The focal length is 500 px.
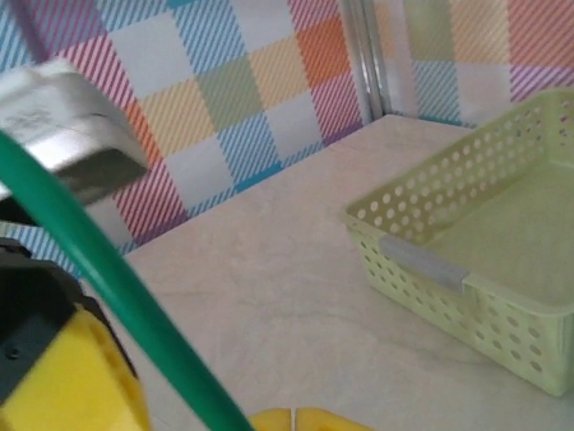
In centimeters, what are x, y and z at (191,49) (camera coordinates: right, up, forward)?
(-13.0, 22.6, 69.6)

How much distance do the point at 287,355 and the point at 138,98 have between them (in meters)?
0.42

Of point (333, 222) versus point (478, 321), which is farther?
point (333, 222)

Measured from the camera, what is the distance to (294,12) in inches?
30.05

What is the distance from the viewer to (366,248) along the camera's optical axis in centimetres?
42.4

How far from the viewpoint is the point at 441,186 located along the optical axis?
482 millimetres

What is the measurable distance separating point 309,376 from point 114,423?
22.8cm

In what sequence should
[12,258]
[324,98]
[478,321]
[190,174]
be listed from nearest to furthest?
[12,258], [478,321], [190,174], [324,98]

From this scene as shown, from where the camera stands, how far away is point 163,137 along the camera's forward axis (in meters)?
0.71

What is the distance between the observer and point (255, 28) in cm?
73.7

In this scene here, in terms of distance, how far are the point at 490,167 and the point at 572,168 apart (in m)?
0.10

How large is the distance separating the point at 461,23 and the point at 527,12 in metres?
0.10

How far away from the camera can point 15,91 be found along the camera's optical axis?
0.444 feet

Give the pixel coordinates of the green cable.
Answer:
(73, 235)

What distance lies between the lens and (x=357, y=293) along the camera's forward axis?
458mm

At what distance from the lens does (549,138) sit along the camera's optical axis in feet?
1.76

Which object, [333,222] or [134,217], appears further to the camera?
[134,217]

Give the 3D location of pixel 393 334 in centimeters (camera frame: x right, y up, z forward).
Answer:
(8.6, -9.7, 40.0)
